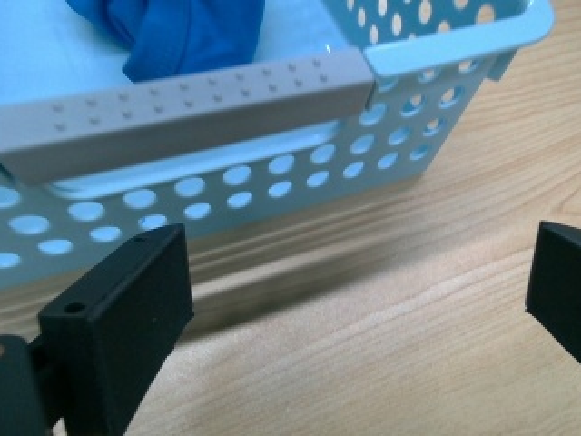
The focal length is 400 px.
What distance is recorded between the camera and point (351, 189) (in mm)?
165

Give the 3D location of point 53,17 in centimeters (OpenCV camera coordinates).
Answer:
(-12.7, -10.8, 22.0)

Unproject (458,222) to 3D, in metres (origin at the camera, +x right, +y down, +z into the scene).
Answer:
(0.074, 0.002, 0.169)

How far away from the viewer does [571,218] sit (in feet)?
0.567

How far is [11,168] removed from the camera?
81 millimetres

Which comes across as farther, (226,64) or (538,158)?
(538,158)

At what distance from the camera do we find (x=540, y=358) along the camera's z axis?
0.140 m

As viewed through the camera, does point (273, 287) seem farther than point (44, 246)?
Yes

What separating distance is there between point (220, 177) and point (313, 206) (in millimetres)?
55

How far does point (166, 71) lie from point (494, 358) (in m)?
0.165

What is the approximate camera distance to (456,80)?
0.122 metres

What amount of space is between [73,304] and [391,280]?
0.118 m

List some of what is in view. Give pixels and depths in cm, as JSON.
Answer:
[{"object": "cloth", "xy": [178, 28], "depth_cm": 15.7}, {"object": "basket", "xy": [206, 195], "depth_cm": 13.2}]

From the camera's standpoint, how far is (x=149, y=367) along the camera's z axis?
75 mm

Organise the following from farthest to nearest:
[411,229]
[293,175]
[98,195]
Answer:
[411,229] > [293,175] > [98,195]

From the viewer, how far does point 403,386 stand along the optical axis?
0.441 feet

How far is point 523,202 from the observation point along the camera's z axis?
176mm

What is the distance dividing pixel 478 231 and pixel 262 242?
9.4 centimetres
